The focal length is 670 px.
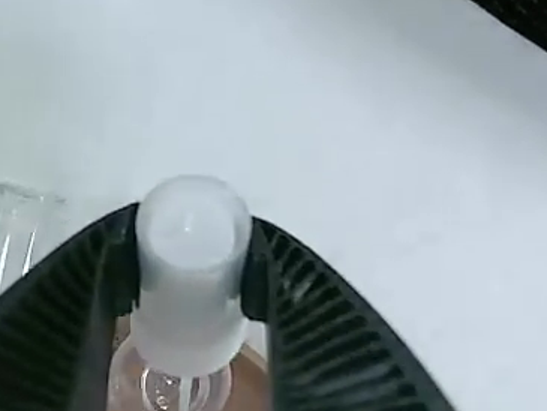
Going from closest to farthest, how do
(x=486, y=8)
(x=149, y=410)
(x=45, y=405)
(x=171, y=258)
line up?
(x=45, y=405) → (x=171, y=258) → (x=149, y=410) → (x=486, y=8)

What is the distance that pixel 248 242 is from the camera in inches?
5.26

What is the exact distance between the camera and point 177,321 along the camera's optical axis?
0.143 metres

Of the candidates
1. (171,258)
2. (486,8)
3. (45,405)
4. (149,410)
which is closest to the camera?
(45,405)

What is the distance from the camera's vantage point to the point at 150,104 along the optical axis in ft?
1.262

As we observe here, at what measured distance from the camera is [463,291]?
1.235 feet

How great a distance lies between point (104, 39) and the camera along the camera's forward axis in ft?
1.295

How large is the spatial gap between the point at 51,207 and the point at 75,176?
0.072ft

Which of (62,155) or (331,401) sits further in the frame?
(62,155)

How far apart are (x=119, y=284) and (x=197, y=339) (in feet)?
0.102

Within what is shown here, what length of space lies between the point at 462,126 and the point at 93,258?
34.0 centimetres

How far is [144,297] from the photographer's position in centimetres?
14.1

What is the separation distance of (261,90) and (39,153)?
0.441 feet

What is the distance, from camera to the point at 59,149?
362 millimetres

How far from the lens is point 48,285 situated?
10.9cm

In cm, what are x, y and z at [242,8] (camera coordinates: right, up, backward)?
(-2.0, 12.6, -42.3)

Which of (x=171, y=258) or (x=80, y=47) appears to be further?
(x=80, y=47)

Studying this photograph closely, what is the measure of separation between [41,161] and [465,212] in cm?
23.9

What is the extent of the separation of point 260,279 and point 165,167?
0.254m

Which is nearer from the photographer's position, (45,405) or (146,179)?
(45,405)

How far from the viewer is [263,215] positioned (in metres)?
0.372

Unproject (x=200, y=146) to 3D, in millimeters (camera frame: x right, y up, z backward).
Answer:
(-42, 34, -381)

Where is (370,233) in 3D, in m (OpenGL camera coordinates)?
(0.053, -0.015, -0.380)
